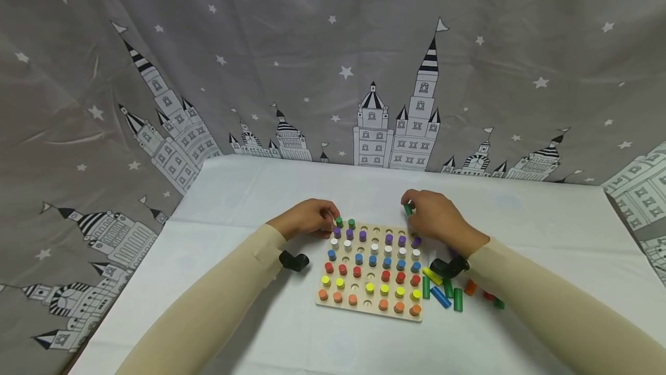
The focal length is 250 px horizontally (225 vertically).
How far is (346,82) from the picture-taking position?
1.635 feet

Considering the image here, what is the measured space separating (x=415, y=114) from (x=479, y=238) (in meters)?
0.306

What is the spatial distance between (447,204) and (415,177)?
0.224 meters

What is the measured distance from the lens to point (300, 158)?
696 millimetres

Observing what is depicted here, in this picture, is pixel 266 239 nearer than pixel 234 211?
Yes

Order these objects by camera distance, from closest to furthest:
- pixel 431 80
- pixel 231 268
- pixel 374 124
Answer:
pixel 231 268 < pixel 431 80 < pixel 374 124

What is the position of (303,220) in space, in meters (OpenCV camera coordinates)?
(-0.074, 0.068, 0.458)

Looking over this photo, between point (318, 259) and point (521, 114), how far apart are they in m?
0.500

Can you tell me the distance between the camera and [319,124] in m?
0.589

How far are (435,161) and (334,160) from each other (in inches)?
10.15

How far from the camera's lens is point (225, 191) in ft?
2.100

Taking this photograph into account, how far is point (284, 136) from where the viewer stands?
2.069ft

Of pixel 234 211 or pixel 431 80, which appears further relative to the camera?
pixel 234 211

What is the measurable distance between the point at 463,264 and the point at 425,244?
0.386 ft

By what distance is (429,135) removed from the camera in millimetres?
570

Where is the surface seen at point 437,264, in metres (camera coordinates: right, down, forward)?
(0.162, 0.147, 0.432)

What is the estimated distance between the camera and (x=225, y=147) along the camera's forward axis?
721 millimetres

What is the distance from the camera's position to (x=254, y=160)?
28.28 inches

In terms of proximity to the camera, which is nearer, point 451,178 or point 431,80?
point 431,80

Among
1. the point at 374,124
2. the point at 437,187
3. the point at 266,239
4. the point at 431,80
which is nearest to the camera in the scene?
the point at 266,239

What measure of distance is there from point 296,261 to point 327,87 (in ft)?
1.256

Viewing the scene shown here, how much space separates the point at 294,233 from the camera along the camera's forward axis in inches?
17.92

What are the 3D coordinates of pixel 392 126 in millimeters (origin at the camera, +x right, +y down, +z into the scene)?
(108, -154, 566)
